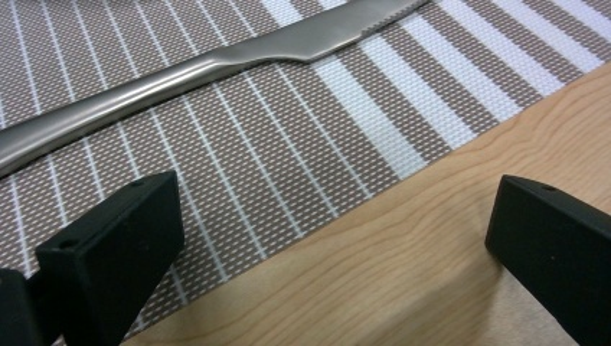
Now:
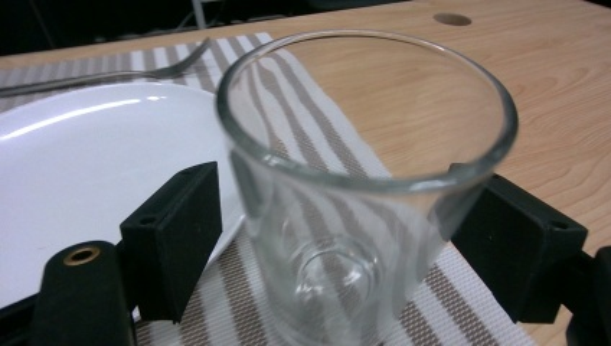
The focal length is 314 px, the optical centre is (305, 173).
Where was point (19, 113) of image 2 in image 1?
out of view
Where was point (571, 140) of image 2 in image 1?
out of view
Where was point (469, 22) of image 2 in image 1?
out of view
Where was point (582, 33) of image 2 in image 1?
out of view
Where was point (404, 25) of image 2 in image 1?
out of view
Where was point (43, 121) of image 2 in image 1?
out of view
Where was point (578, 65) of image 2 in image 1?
out of view
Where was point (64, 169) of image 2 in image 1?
out of view
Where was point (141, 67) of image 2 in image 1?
out of view
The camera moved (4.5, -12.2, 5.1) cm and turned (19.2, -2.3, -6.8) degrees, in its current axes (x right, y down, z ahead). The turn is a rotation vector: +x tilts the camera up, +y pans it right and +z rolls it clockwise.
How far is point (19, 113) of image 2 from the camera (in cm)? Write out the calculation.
Match in image 1: out of view, so can't triangulate
Estimated depth ≈ 22.5 cm
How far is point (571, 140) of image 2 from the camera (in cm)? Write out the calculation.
Match in image 1: out of view, so can't triangulate
Estimated depth ≈ 23.3 cm
